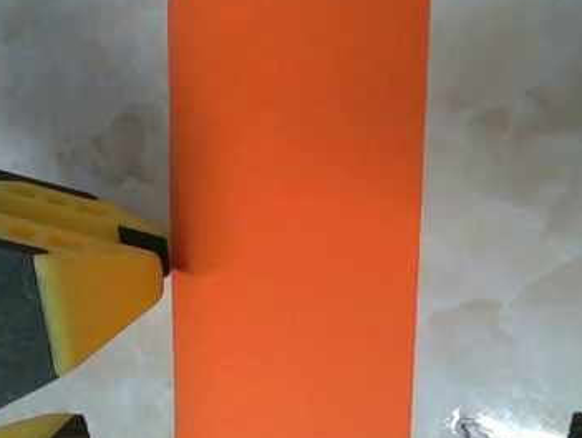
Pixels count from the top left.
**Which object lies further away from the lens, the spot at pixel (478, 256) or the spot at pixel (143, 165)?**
The spot at pixel (143, 165).

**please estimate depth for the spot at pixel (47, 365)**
0.180m.

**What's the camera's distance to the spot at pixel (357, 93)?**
0.155m.

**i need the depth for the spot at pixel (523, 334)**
0.130m.

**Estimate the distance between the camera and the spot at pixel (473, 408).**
0.141m.

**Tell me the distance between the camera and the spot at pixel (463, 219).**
0.137m.

